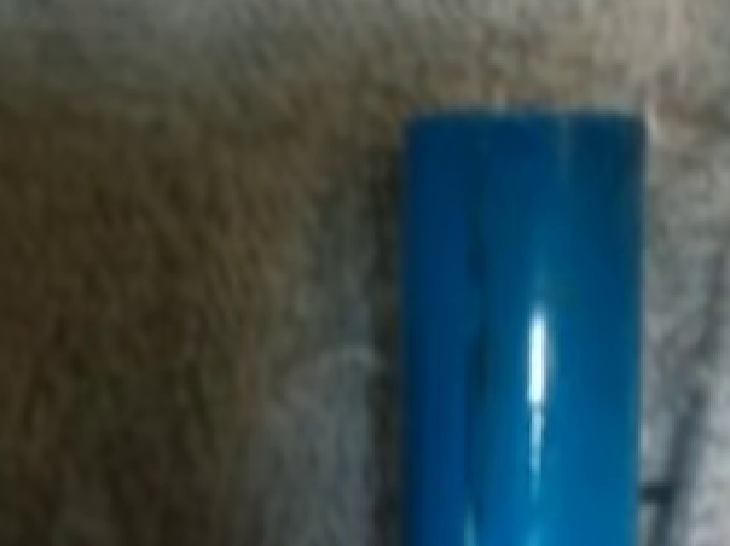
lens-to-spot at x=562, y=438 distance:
10 cm.
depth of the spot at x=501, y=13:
11 cm.
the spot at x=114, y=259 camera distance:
11 cm.
